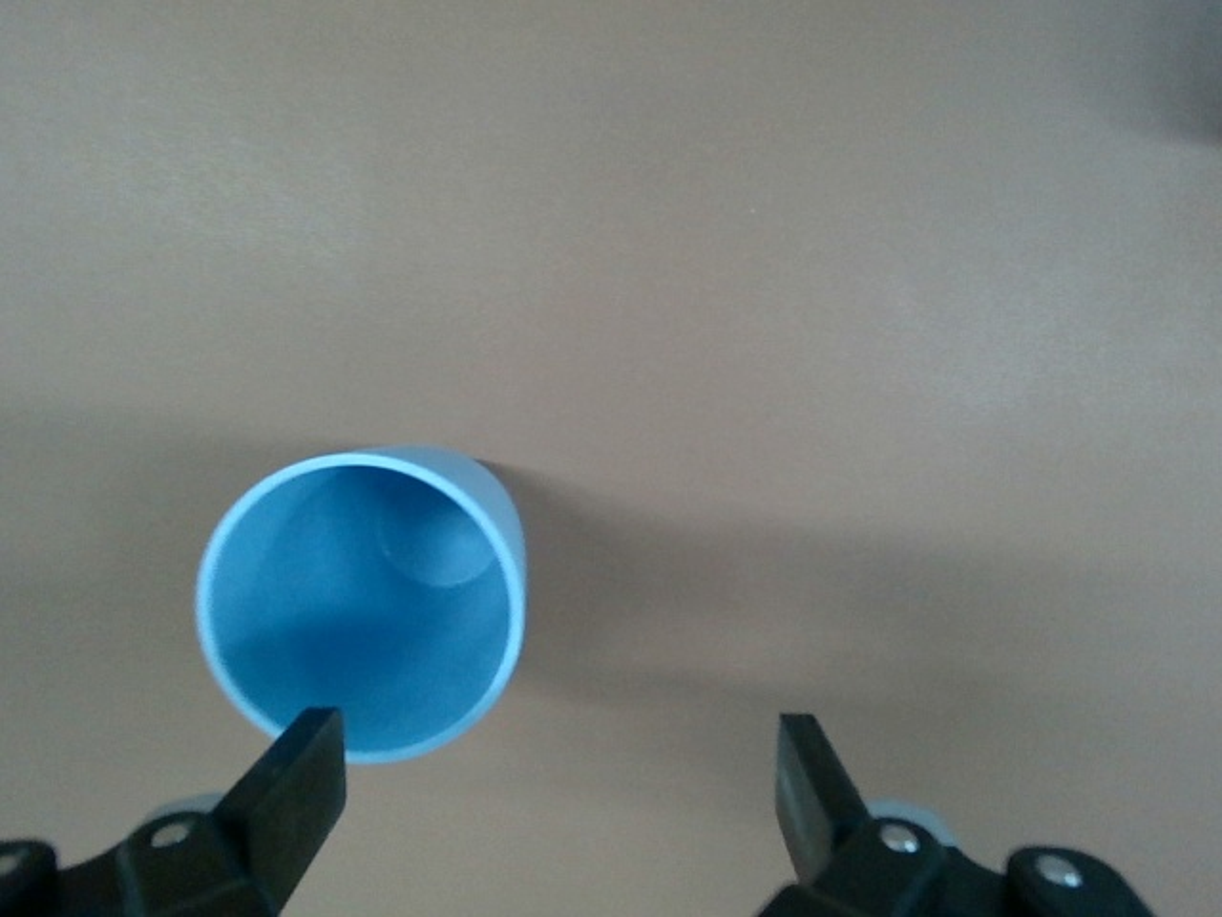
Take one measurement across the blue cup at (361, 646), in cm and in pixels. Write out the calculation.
Physical size: about 8.0 cm
Edges: (361, 451), (361, 761)
Size in pixels = 761 - 451 = 310 px
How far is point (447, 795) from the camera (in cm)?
29.8
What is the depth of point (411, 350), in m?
0.27
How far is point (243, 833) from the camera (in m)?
0.11
